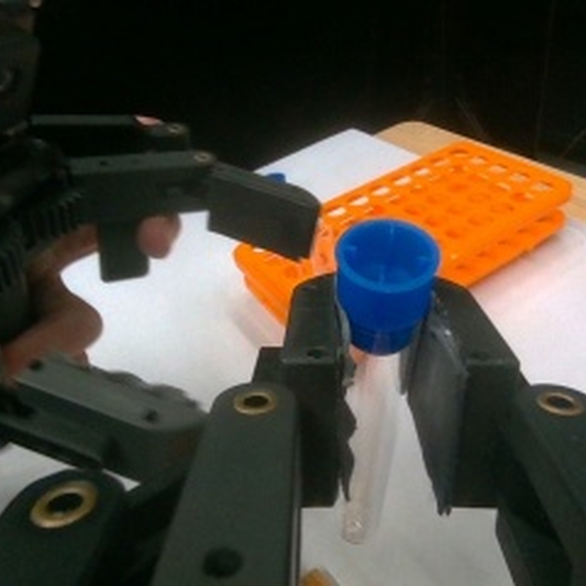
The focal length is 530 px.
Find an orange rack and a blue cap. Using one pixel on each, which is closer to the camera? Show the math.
Orange rack: pixel (482, 198), depth: about 40.8 cm
Blue cap: pixel (387, 250), depth: about 9.0 cm
Comparison: 9.0 < 40.8
Closer: blue cap
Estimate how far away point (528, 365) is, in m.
0.34
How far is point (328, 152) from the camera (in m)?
0.61
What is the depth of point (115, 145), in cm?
18.8
